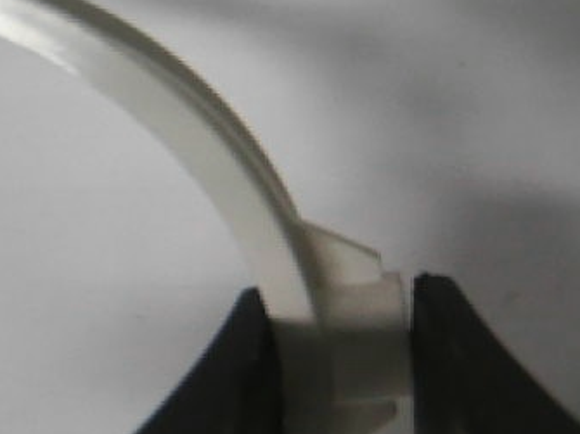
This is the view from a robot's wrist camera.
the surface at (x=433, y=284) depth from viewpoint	11.4 centimetres.
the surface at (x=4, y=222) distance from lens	20.0 centimetres.
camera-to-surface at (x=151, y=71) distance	10.4 centimetres.
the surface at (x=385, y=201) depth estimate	19.0 centimetres.
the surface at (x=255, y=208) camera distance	10.5 centimetres.
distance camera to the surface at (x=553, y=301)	19.0 centimetres.
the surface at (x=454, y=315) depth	10.3 centimetres.
